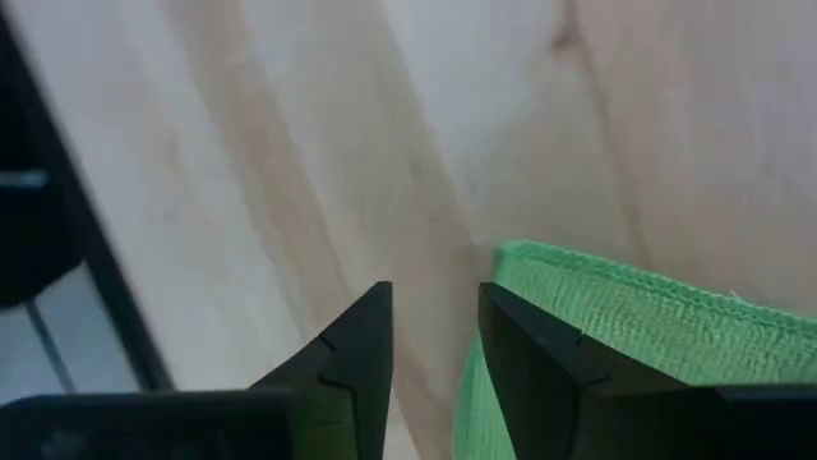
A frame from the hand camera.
lateral correction for the green towel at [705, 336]	6.2 cm right
